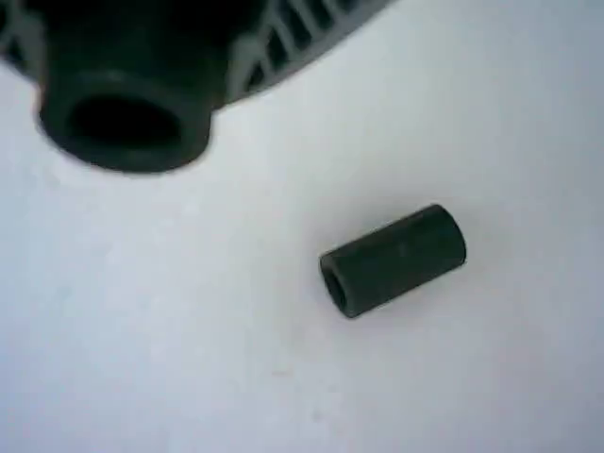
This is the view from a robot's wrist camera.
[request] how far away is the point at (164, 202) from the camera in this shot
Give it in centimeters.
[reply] ~25.5 cm
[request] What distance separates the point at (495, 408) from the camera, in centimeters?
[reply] ~24.2 cm
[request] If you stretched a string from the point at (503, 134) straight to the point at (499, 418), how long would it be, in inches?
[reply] ~6.3 in
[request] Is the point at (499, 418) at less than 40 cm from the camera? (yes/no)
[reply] yes
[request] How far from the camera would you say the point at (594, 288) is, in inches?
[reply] ~9.6 in
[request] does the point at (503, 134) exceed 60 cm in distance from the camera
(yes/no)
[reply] no
